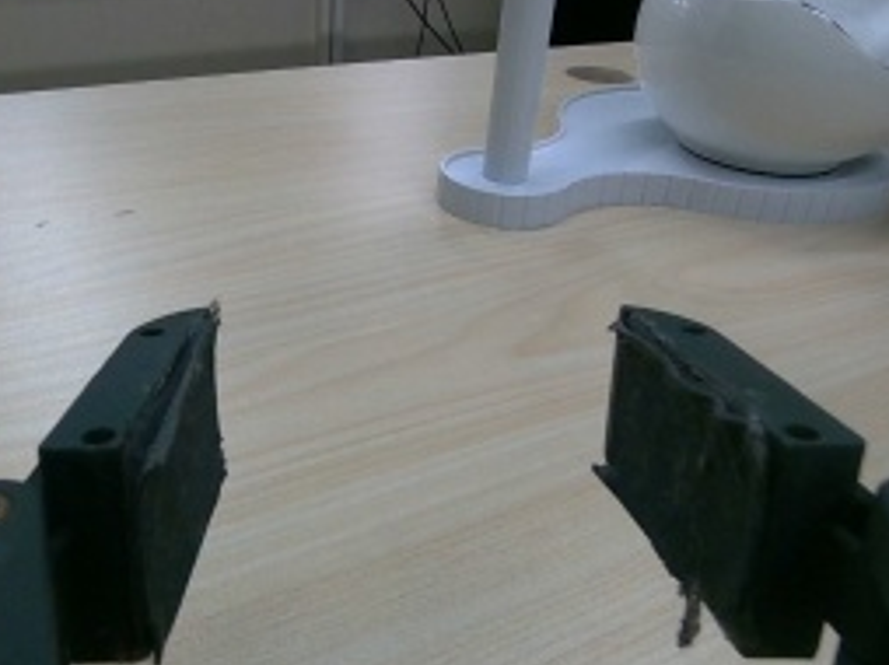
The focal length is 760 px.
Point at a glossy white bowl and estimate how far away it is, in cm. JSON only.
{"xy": [775, 103], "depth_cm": 31.4}
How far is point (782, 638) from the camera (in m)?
0.07
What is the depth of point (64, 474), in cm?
6.9
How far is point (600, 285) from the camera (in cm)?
28.2
